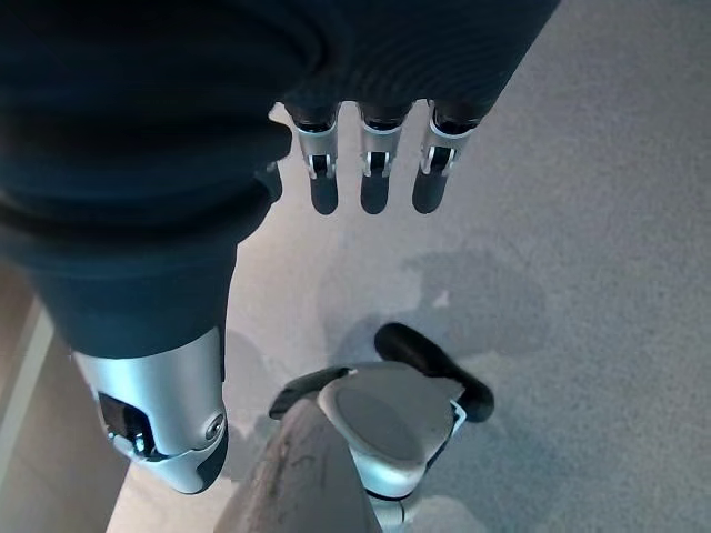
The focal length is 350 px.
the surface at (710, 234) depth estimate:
44.9 cm.
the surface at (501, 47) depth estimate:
7.6 cm.
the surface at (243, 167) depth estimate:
6.8 cm.
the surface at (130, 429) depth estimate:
10.0 cm.
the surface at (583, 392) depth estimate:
47.7 cm.
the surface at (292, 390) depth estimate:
32.9 cm.
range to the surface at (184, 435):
10.7 cm.
